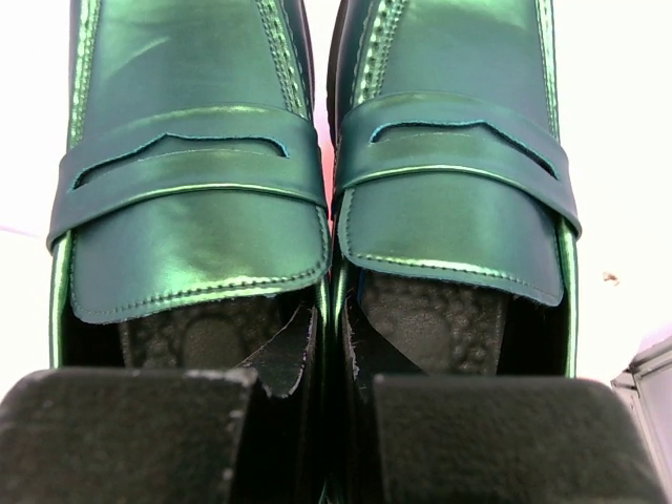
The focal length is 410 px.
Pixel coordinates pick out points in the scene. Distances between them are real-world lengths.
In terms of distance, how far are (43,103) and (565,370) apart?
53.8cm

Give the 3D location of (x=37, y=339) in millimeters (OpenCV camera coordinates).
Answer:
(-410, 120, 556)

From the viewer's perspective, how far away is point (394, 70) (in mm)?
133

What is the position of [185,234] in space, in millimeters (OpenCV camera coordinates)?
(-41, -5, 111)

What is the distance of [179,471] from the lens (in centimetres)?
3.1

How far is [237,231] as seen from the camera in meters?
0.113

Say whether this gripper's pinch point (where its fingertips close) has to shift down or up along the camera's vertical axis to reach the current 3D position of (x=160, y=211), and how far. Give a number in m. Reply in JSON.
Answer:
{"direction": "up", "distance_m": 0.029}

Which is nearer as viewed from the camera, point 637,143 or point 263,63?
point 263,63

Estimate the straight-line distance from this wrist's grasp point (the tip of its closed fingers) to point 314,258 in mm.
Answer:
35

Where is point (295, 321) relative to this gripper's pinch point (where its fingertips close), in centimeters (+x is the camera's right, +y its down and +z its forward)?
(-0.9, 0.2, -3.5)

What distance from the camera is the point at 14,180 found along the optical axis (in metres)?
0.545

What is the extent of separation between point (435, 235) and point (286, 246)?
0.135 feet

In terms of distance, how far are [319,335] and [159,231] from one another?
54mm

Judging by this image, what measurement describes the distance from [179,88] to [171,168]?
31 mm

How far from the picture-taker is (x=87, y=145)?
12.5cm

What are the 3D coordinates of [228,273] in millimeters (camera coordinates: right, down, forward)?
(-29, 6, 108)

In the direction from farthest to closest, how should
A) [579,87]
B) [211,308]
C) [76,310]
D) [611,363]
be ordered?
[579,87], [611,363], [211,308], [76,310]

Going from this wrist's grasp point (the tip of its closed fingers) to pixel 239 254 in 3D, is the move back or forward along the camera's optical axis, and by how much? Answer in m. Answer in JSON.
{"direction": "back", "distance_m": 0.038}

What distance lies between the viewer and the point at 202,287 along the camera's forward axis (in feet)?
0.348

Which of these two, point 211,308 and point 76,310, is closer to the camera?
point 76,310

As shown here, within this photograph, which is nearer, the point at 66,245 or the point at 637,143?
the point at 66,245

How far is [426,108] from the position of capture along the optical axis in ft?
0.417

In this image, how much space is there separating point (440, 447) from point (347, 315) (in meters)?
0.089

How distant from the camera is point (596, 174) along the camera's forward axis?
0.413 metres

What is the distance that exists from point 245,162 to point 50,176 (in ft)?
1.792

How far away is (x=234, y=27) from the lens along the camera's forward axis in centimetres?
13.3

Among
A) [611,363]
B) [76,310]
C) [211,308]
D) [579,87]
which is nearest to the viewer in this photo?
[76,310]
